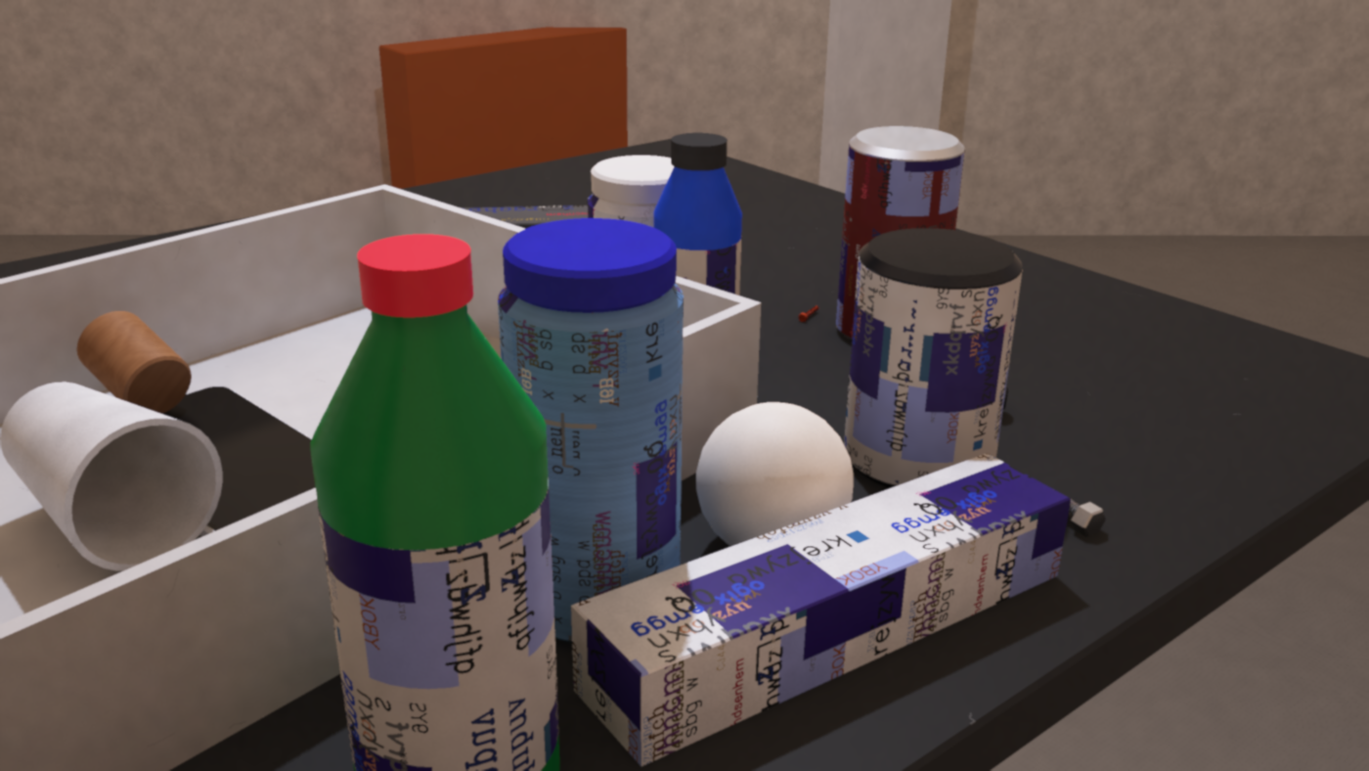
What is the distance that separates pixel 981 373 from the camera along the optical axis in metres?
0.545

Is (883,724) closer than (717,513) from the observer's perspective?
Yes

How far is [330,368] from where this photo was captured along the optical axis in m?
0.685

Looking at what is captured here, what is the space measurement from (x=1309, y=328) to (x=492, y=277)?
10.256ft

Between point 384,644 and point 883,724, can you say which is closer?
point 384,644

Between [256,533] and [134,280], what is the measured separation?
311mm

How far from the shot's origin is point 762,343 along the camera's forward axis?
2.401 feet

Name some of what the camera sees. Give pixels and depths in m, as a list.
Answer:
- ball (771, 472): 0.482 m
- jar (600, 395): 0.413 m

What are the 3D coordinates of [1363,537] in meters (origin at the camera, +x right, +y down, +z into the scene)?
(1.300, 0.291, 2.313)

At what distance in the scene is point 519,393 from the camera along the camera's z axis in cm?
34.6

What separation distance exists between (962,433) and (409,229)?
0.377 metres

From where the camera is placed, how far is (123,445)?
548 mm

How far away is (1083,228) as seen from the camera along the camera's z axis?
12.968 feet

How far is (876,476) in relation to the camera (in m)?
0.574

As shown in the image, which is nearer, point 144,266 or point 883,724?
point 883,724

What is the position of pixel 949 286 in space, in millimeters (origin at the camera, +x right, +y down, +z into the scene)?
(115, -43, 523)

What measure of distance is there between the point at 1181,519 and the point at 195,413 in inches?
19.02

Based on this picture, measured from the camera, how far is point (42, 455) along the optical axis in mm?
488
